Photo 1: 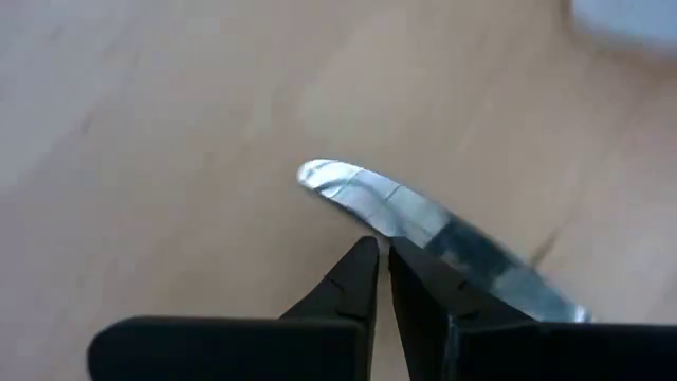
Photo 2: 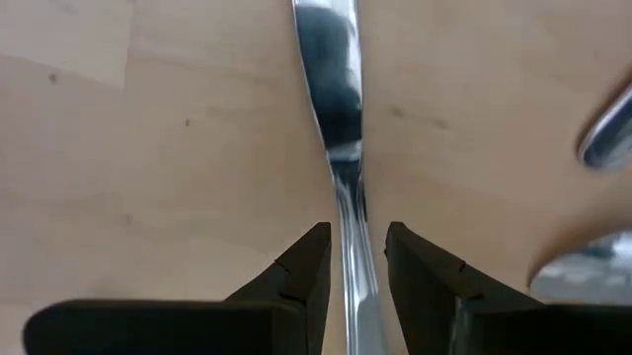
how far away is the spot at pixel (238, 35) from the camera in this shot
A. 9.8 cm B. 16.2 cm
A
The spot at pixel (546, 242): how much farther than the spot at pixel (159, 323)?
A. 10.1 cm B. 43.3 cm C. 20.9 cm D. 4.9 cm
A
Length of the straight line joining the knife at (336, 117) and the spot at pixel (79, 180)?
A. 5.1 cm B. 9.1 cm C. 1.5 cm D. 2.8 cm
B
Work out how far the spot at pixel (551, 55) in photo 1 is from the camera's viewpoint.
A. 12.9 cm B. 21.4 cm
A
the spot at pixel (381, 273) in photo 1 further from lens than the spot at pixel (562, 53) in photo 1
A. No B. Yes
A
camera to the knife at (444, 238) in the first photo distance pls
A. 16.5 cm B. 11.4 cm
B
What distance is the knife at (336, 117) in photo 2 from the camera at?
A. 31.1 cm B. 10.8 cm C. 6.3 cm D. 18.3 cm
B
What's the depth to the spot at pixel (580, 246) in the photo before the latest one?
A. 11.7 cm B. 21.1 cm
A
